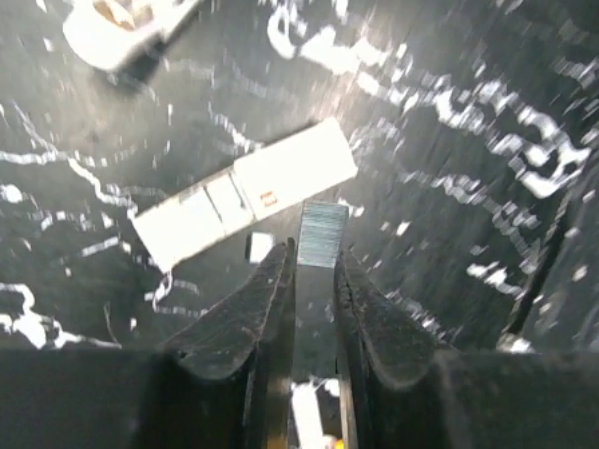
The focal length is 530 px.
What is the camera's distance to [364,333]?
8.7 centimetres

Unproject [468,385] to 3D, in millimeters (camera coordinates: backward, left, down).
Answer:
(-32, -10, 10)

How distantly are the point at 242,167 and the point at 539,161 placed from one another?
0.618 ft

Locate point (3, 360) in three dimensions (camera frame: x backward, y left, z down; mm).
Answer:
(-34, 19, 9)

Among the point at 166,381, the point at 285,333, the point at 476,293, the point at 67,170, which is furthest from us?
the point at 476,293

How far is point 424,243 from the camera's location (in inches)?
11.89

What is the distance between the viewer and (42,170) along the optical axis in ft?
0.792

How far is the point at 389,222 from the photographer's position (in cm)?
29.4

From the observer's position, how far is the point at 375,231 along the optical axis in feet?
0.958

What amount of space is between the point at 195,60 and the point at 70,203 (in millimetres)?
90

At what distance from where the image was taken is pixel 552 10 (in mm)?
304

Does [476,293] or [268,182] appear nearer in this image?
[268,182]

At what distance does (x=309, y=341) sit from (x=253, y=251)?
60mm

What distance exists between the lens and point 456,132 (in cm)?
29.7

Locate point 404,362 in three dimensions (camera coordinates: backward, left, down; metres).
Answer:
(-0.072, -0.014, 0.019)

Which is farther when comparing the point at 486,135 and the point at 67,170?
the point at 486,135

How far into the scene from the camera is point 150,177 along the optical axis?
0.255 m

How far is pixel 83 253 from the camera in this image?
0.826ft

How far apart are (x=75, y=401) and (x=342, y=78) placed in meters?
0.260

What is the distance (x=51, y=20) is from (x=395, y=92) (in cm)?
17.3

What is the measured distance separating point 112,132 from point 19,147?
0.040 meters

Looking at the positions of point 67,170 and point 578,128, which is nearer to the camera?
point 67,170

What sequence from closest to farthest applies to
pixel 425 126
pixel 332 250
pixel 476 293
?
pixel 332 250
pixel 425 126
pixel 476 293
